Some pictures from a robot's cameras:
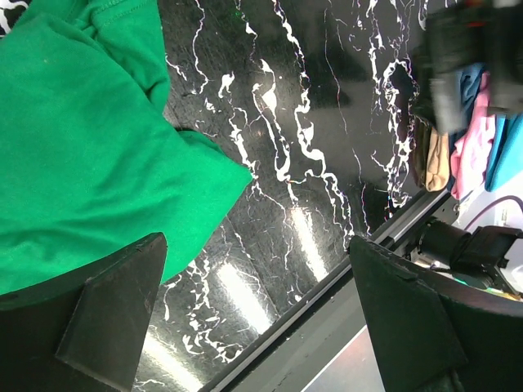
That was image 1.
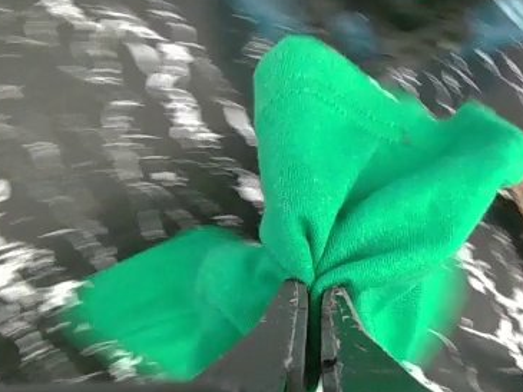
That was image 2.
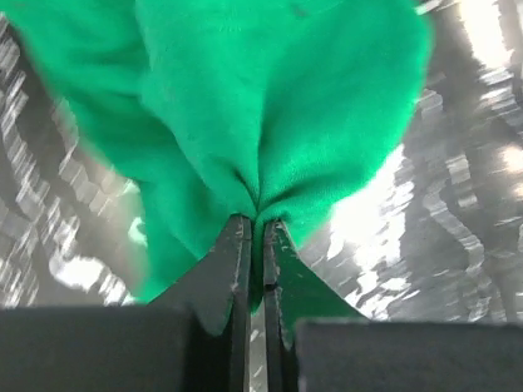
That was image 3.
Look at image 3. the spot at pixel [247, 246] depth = 12 cm
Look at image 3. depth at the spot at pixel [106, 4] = 27 cm
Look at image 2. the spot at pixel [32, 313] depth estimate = 49 cm
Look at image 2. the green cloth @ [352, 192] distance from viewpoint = 16 cm
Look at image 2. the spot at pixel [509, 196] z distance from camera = 58 cm
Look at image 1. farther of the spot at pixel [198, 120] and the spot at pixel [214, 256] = the spot at pixel [214, 256]
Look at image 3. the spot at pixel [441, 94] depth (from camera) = 33 cm
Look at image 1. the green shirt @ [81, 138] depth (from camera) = 19 cm
